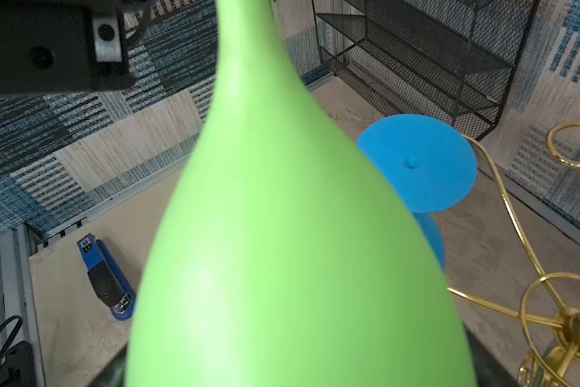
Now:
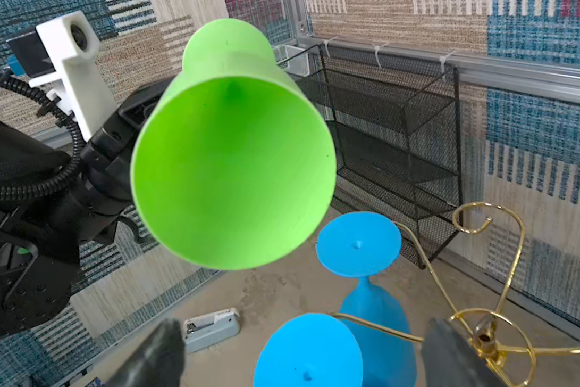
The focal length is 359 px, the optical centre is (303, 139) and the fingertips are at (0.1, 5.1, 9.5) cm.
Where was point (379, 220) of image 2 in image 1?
[439, 130]
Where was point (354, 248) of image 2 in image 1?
[407, 166]
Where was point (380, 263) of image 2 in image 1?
[449, 199]
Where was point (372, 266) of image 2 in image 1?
[439, 202]
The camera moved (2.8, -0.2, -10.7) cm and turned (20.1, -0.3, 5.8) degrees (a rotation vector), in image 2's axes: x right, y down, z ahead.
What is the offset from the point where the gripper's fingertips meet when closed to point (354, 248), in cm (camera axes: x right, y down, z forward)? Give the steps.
In image 1: (407, 166)
Lens distortion: small
With the camera's turn undone = (407, 166) rotated by (-20.1, 0.3, -5.8) degrees = (428, 289)
Parallax in x = 428 - 354 = 74 px
Pixels from centre = 428 - 303 = 125 px
Depth = (focal length * move right - pixels from centre * move ahead) / parallax = (359 * 2.8 - 125 * (-10.7)) / 74 = (1005.2 - (-1337.5)) / 74 = 2342.7 / 74 = 31.7 cm
Right of the camera ~ 4.5 cm
Down from the camera ~ 9.0 cm
From the fingertips = (right, down, depth) - fingertips = (4.5, 9.0, 31.7) - (0.1, 5.1, 9.5) = (4.4, 3.9, 22.2) cm
Between the fingers? no
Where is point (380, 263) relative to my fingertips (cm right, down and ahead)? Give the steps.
In image 1: (449, 199)
Lens distortion: small
With the camera's turn undone = (449, 199) rotated by (-20.1, 0.3, -5.8) degrees = (483, 325)
Parallax in x = 483 - 380 = 103 px
Pixels from centre = 483 - 303 = 180 px
Depth = (focal length * move right - pixels from centre * move ahead) / parallax = (359 * 2.8 - 180 * (-10.7)) / 103 = (1005.2 - (-1926)) / 103 = 2931.2 / 103 = 28.5 cm
Right of the camera ~ 6.1 cm
Down from the camera ~ 9.2 cm
From the fingertips = (right, down, depth) - fingertips = (6.1, 9.2, 28.5) - (0.1, 5.1, 9.5) = (6.0, 4.1, 19.0) cm
Between the fingers? no
